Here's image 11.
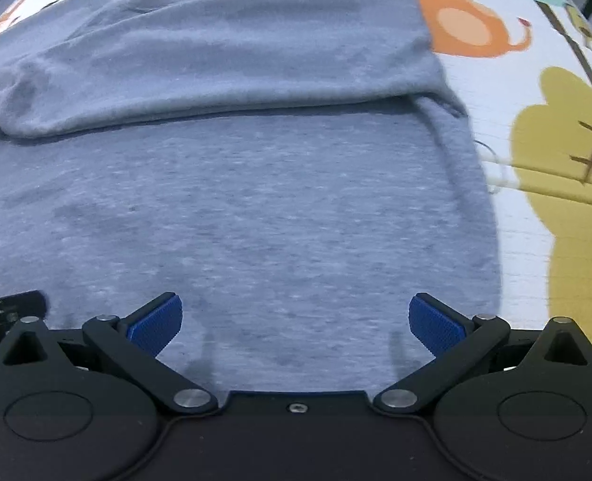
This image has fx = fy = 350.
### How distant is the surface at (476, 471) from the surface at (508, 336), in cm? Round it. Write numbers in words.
Five centimetres

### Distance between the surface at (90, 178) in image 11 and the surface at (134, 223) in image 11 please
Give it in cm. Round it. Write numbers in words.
Seven centimetres

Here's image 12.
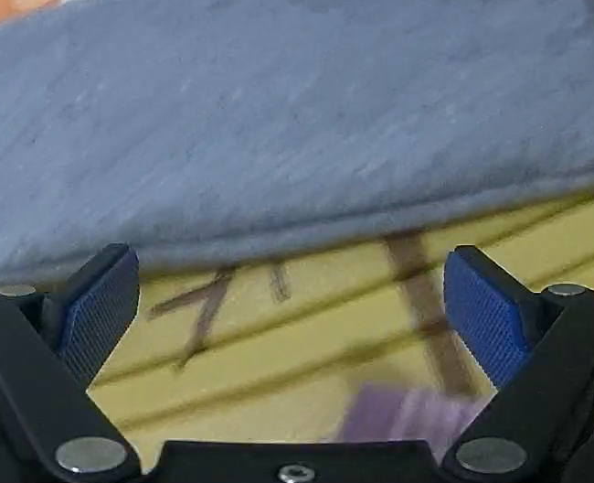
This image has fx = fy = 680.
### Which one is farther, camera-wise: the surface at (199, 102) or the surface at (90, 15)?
The surface at (90, 15)

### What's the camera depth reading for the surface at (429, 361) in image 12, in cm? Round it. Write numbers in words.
Twenty-five centimetres

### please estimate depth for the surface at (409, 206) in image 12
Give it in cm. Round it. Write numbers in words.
Twenty-seven centimetres

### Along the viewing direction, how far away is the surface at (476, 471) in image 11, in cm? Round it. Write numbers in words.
Four centimetres

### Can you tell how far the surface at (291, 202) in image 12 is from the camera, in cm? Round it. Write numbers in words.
Twenty-eight centimetres

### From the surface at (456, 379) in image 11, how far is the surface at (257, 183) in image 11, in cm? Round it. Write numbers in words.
Twenty-two centimetres

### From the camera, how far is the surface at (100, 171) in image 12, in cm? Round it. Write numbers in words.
Thirty-one centimetres

